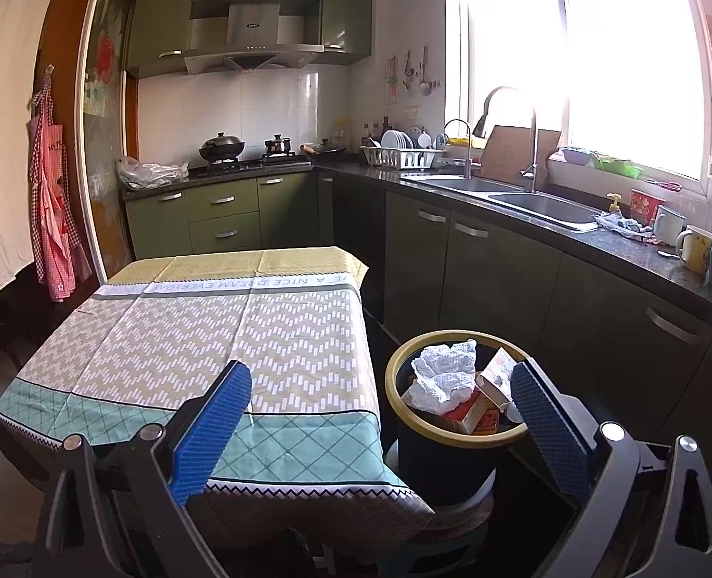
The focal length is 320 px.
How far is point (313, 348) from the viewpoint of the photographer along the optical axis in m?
0.415

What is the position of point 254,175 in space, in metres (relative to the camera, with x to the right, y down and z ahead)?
(-0.638, -0.697, 1.838)

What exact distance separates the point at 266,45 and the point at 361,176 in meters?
1.245

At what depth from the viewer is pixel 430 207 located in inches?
40.29

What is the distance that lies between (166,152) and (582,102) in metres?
2.586

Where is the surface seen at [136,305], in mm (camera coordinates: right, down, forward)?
(-420, 36, 507)

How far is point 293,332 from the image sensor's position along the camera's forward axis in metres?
0.445

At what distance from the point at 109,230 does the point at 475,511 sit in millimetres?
1905

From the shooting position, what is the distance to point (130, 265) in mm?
696

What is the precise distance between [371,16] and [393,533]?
273.5 cm

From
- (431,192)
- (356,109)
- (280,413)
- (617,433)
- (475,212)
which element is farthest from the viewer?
(356,109)

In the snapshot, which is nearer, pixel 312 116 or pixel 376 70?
pixel 376 70

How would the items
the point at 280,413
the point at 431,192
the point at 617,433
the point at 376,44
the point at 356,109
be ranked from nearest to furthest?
1. the point at 617,433
2. the point at 280,413
3. the point at 431,192
4. the point at 376,44
5. the point at 356,109

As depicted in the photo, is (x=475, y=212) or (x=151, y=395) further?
(x=475, y=212)

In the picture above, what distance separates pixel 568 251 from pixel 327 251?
0.548m

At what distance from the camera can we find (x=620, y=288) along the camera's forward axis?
483mm

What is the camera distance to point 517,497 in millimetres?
743

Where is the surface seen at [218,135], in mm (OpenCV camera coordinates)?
(-948, -1022, 1858)

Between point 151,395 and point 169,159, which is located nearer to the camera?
point 151,395

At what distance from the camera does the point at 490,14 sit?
1160 mm

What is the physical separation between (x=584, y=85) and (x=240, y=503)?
1612mm

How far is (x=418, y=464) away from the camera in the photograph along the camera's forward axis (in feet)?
1.411

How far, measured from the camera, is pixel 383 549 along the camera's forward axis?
0.261 m
